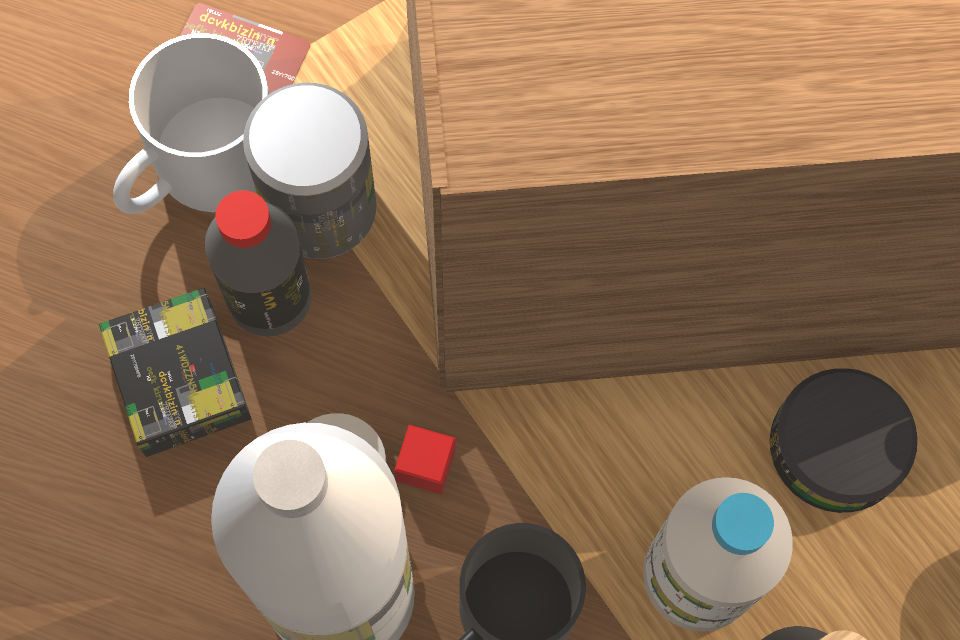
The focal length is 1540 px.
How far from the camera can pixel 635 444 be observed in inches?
38.06

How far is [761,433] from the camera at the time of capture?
97.0 centimetres

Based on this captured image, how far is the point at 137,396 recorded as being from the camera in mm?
944

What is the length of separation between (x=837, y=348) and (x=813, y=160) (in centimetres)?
29.8

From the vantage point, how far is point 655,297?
2.767ft

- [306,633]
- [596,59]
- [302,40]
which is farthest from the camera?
[302,40]

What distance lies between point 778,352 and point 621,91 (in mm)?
313

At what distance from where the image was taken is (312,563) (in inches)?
26.75

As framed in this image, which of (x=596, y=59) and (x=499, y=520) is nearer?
(x=596, y=59)

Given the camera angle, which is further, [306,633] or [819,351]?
[819,351]

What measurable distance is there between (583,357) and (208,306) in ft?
0.775

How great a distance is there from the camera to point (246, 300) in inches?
36.46

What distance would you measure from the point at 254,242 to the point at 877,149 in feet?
1.171

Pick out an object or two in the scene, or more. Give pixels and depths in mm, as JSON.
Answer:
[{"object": "can", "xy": [314, 165], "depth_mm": 906}, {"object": "bottle", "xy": [258, 264], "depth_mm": 891}]

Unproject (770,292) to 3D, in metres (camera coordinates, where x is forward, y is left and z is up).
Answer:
(0.854, -0.161, 0.015)

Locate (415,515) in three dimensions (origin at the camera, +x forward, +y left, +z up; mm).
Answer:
(952, 40, -121)

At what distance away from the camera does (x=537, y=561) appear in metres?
0.939

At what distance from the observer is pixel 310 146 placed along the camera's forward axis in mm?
910
